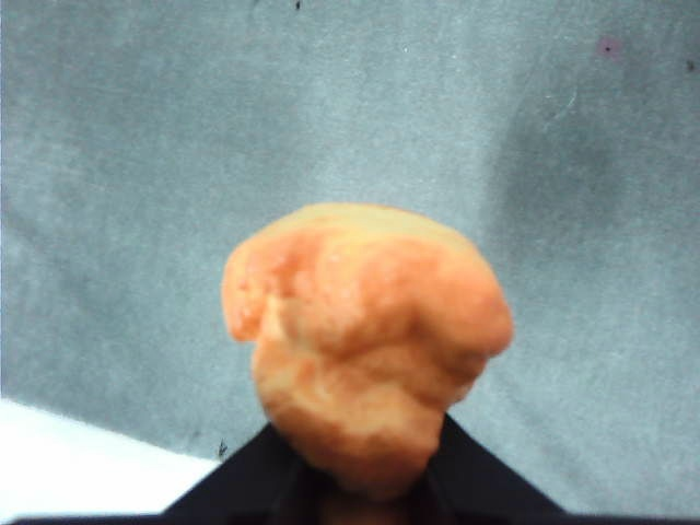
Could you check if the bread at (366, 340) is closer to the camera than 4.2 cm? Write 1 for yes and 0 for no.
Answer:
0
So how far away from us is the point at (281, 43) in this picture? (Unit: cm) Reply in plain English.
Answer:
26.9 cm from the camera.
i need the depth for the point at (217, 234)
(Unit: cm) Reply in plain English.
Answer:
Approximately 28.3 cm.
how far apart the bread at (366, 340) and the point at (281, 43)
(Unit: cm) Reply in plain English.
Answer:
~24.0 cm
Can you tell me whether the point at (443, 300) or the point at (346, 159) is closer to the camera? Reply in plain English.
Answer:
The point at (443, 300) is nearer.
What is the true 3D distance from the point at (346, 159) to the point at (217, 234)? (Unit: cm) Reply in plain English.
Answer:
They're about 8.6 cm apart.
